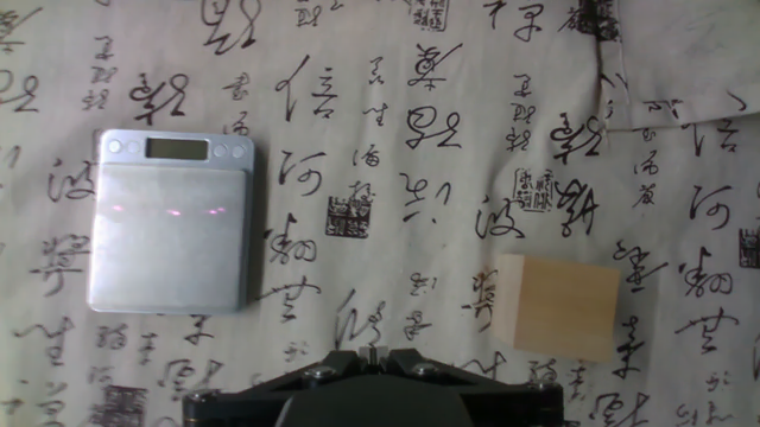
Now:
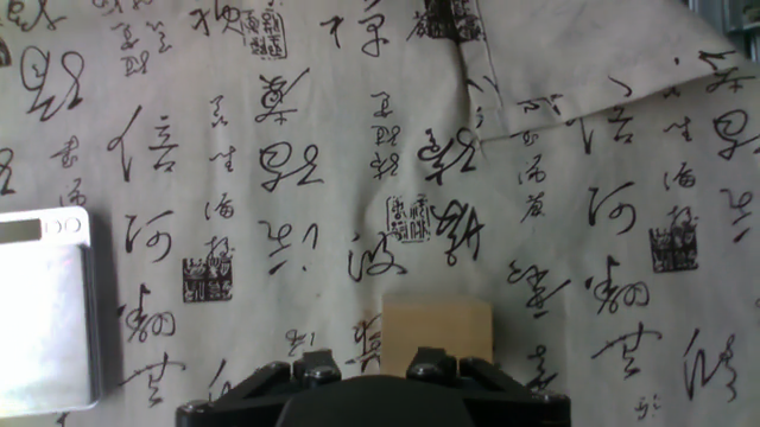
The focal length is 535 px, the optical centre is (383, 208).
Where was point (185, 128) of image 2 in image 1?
[345, 81]
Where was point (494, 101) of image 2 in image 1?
[623, 97]
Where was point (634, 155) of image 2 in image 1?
[735, 163]
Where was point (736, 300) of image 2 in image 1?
out of view
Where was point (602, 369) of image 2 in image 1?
[683, 343]
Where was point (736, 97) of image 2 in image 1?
out of view
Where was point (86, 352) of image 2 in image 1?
[238, 265]
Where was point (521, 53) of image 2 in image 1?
[651, 59]
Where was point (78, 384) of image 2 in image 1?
[228, 293]
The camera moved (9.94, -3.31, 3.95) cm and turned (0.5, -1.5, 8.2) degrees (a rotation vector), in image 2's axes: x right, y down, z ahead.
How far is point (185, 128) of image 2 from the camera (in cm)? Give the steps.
In image 1: (345, 81)
Lens distortion: small
Without the rotation = (345, 81) rotated by (-0.5, 1.5, -8.2) degrees = (342, 92)
Disparity in x = 342 - 185 = 157 px
Pixels from centre = 342 - 383 = -41 px
Depth = (focal length * move right - pixels from centre * move ahead) / disparity = (535 * 9.94 - (-41) * 3.95) / 157 = (5317.9 - (-161.95)) / 157 = 5479.85 / 157 = 34.9 cm
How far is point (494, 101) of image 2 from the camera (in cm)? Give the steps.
In image 1: (623, 97)
Lens distortion: small
Without the rotation = (623, 97) rotated by (-0.5, 1.5, -8.2) degrees = (621, 66)
Disparity in x = 621 - 494 = 127 px
Pixels from centre = 621 - 383 = 238 px
Depth = (focal length * move right - pixels from centre * move ahead) / disparity = (535 * 9.94 - 238 * 3.95) / 127 = (5317.9 - 940.1) / 127 = 4377.8 / 127 = 34.5 cm
